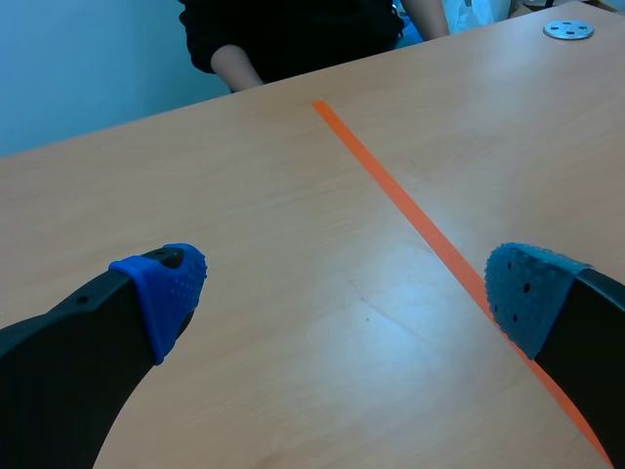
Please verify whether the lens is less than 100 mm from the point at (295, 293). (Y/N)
N

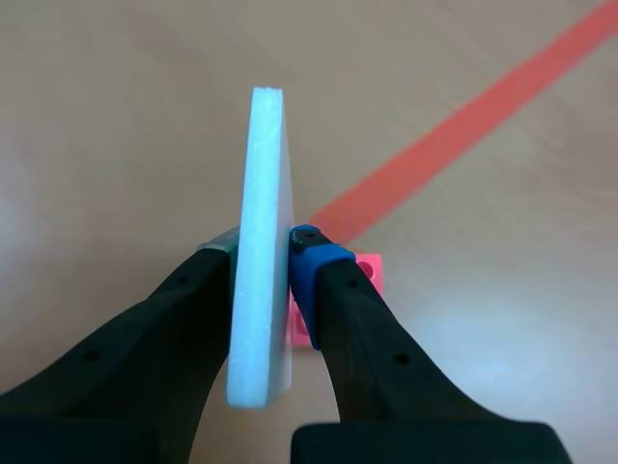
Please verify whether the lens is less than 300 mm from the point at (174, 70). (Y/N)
Y

